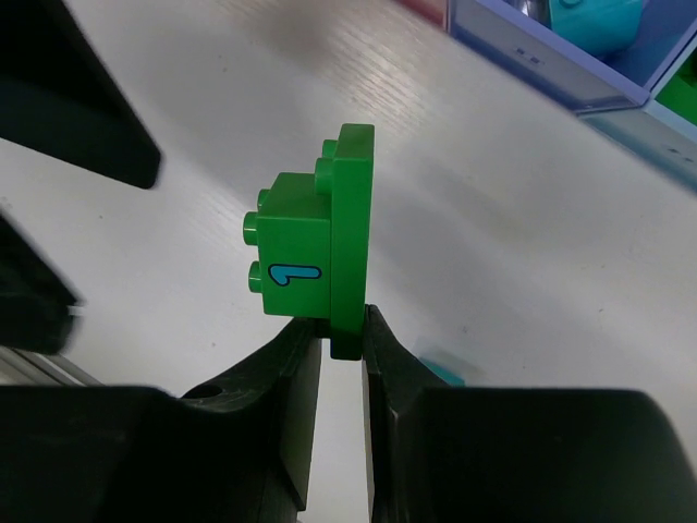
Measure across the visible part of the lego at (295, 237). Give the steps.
True span ≈ 3.4 cm
Edge pixels: (243, 235), (367, 242)
Apparent span = √((367 − 243)² + (242 − 235)²) = 124 px
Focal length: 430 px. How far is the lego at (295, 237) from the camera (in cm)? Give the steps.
Distance from the camera = focal length × true span ÷ apparent span = 430 × 3.4 ÷ 124 = 11.8 cm
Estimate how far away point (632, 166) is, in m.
0.208
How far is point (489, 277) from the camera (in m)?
0.236
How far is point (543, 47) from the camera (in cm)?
14.2
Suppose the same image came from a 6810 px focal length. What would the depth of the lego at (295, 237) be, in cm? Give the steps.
Distance from the camera = focal length × true span ÷ apparent span = 6810 × 3.4 ÷ 124 = 186.7 cm
